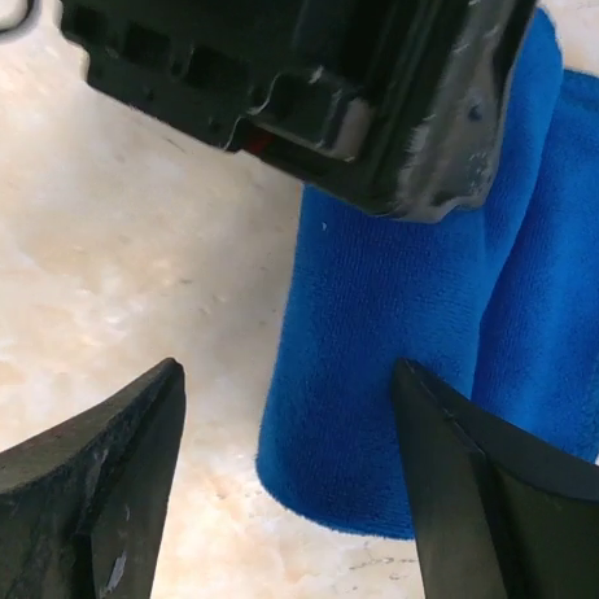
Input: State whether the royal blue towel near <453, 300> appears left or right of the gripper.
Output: Easy: right.
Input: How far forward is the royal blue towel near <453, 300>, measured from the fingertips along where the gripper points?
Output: Roughly 0.013 m ahead of the tips.
